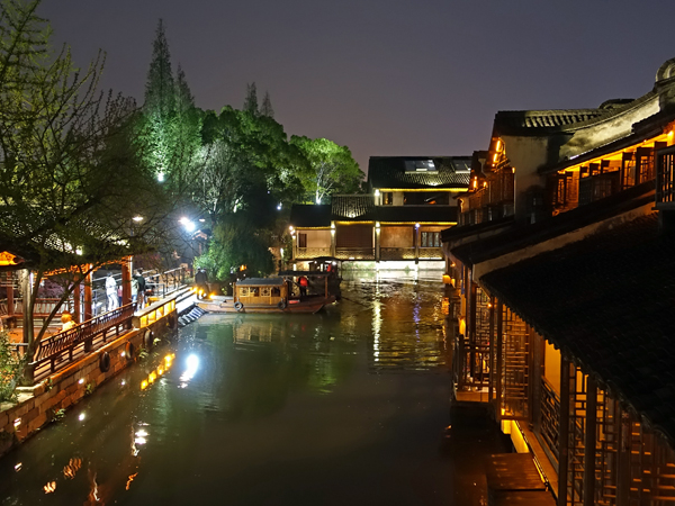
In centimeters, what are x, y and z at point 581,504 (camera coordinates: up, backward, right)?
(-291, -683, 280)

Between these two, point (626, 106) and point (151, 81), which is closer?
point (626, 106)

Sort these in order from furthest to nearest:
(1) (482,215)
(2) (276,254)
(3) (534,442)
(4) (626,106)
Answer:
1. (2) (276,254)
2. (1) (482,215)
3. (4) (626,106)
4. (3) (534,442)

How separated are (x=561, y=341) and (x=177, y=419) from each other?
9887mm

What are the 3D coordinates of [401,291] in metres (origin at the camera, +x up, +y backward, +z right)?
(-2.26, -33.61, 3.66)

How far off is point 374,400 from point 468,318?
3.11 metres

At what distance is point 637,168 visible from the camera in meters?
10.3

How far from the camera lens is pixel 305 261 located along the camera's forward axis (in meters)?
41.7

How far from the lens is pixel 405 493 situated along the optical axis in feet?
31.5

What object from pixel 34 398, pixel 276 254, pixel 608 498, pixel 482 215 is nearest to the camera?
pixel 608 498

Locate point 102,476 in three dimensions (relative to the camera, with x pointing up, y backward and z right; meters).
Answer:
(-3.98, -9.91, -4.18)

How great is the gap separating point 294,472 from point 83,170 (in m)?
7.56

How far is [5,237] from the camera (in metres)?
9.42

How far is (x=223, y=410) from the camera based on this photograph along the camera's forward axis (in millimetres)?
13461

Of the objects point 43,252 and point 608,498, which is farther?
point 43,252

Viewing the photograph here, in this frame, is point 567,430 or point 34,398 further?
point 34,398

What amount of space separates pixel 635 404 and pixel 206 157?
37.0 metres

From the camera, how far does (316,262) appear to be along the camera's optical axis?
119ft

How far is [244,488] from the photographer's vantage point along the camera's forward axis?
31.6ft

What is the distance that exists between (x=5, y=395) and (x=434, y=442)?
8564 mm

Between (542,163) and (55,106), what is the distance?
1140cm

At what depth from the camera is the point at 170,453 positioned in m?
10.9

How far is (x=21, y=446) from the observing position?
10831 mm
